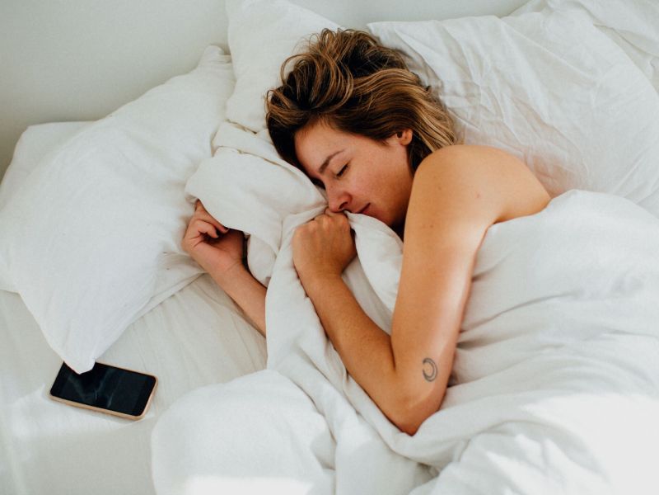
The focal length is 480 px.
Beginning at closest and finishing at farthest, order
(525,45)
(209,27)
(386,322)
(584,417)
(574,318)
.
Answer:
(584,417)
(574,318)
(386,322)
(525,45)
(209,27)

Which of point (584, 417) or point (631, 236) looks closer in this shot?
point (584, 417)

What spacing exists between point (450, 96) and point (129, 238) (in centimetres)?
73

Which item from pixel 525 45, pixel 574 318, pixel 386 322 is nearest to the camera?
pixel 574 318

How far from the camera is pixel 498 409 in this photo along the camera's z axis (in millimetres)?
625

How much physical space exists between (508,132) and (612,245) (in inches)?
14.8

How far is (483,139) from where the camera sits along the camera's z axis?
1.04m

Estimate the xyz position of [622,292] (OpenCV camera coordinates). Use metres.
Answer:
(0.44, 0.07, 0.72)

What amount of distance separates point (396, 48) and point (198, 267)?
670 millimetres

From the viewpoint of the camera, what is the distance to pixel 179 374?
91 centimetres

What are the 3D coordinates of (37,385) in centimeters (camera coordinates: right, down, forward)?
(-54, 25, 88)

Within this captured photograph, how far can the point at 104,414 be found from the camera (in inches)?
34.0

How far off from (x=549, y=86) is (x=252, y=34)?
673mm

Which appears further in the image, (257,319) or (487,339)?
(257,319)

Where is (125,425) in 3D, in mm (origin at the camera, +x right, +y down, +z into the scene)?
(-361, 314, 849)

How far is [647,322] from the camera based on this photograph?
26.9 inches

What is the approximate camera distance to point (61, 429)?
84 cm

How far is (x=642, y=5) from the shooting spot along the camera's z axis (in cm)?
115

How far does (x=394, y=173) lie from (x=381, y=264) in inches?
8.0

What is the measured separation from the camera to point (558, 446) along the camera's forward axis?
22.4 inches

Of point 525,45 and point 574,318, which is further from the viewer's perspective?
point 525,45

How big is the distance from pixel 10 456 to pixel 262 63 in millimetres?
907

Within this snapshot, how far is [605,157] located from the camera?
100cm
